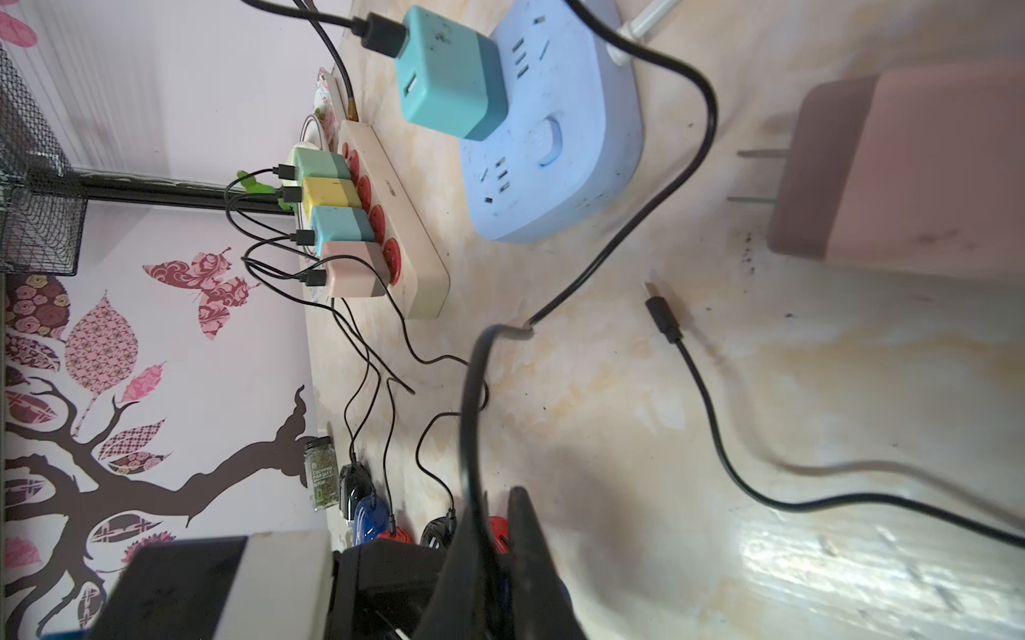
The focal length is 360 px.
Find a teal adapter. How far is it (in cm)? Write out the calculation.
Position in the image: (454, 101)
Edge pixels: (396, 58), (505, 93)
Size in pixels = sqrt((505 - 396)^2 + (93 - 58)^2) = 114 px
True size ≈ 5.2 cm
Distance = focal length * true size / size in pixels = 360 * 5.2 / 114 = 16.4 cm
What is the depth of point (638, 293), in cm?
16.2
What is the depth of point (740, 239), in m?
0.13
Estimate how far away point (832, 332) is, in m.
0.11
